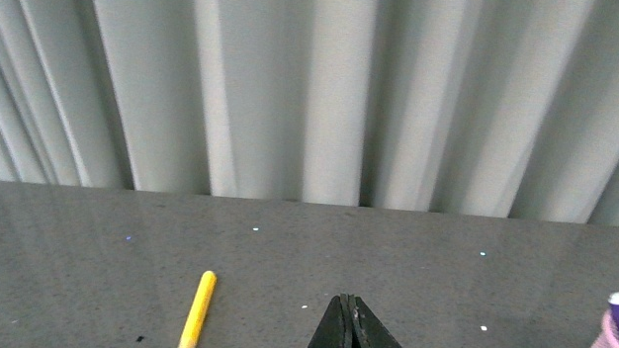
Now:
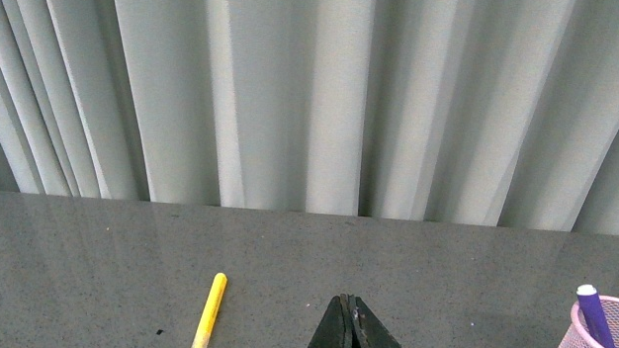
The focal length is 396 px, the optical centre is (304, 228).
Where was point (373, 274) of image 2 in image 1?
[375, 271]
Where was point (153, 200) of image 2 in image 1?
[138, 188]
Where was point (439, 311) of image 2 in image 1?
[448, 314]
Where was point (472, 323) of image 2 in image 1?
[483, 327]
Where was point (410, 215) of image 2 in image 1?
[415, 205]
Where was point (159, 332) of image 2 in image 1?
[140, 339]
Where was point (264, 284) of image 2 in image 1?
[257, 283]
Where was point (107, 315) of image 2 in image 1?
[82, 320]
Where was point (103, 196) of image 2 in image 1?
[83, 184]
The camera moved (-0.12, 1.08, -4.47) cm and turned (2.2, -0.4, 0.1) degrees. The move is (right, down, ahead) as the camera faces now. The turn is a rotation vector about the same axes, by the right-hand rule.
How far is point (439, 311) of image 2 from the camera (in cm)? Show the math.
Same point in image 1: (448, 314)
Lens distortion: small
Without the rotation = (448, 314) rotated by (-2.2, 0.4, -0.1) degrees = (453, 330)
Disparity in y = 330 - 311 = 19 px
Pixels from centre = 330 - 228 = 102 px
Depth = (focal length * move down - pixels from centre * move ahead) / disparity = (396 * 1.08 - 102 * (-4.47)) / 19 = (427.68 - (-455.94)) / 19 = 883.62 / 19 = 46.5 cm
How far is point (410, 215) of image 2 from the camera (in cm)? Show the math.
Same point in image 1: (415, 205)
Lens distortion: small
Without the rotation = (415, 205) rotated by (-2.2, 0.4, -0.1) degrees = (418, 220)
Disparity in x = 418 - 410 = 8 px, too small to triangulate
Estimated depth: about 65.9 cm
